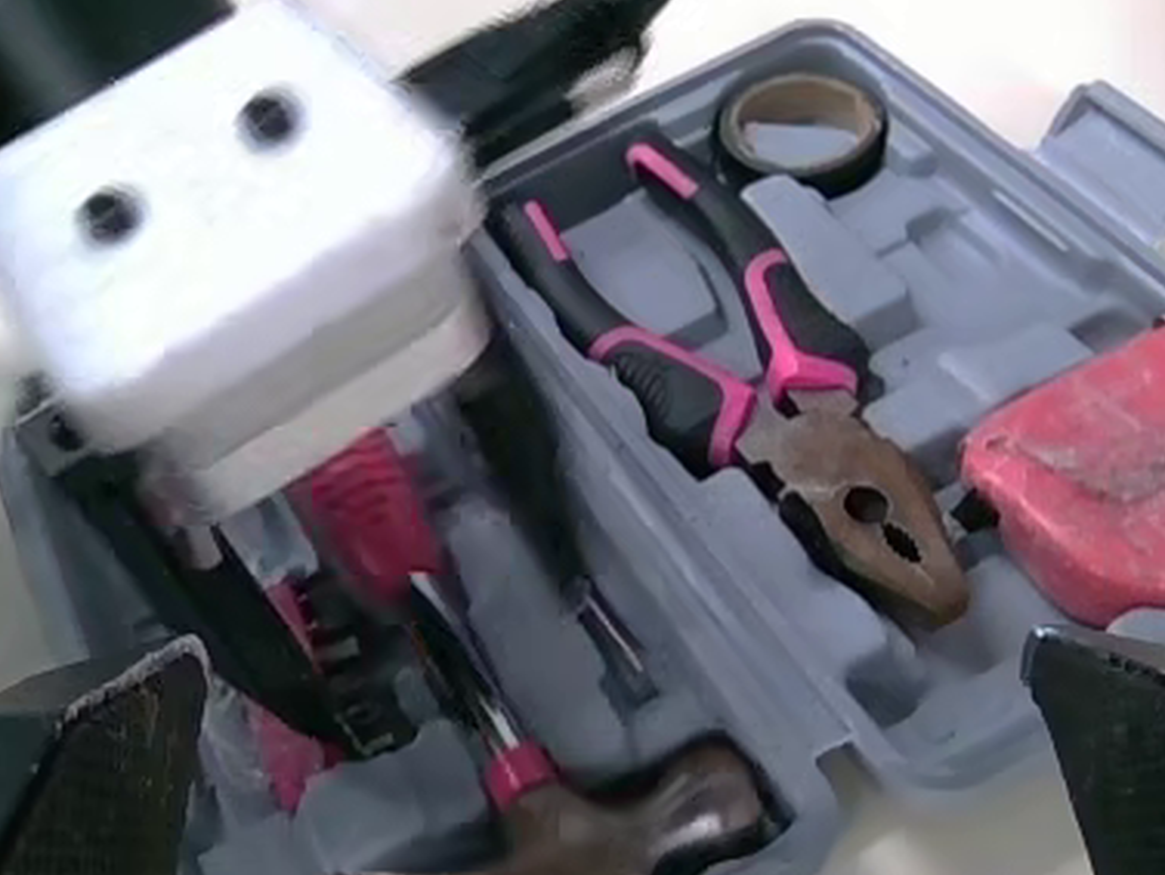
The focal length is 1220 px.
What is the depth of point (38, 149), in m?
0.13
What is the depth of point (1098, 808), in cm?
9.1
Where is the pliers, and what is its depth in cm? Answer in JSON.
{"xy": [842, 483], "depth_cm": 24.3}
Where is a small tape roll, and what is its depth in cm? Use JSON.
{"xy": [789, 103], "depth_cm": 32.0}
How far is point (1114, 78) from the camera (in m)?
0.31
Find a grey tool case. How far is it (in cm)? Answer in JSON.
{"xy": [987, 264], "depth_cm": 27.9}
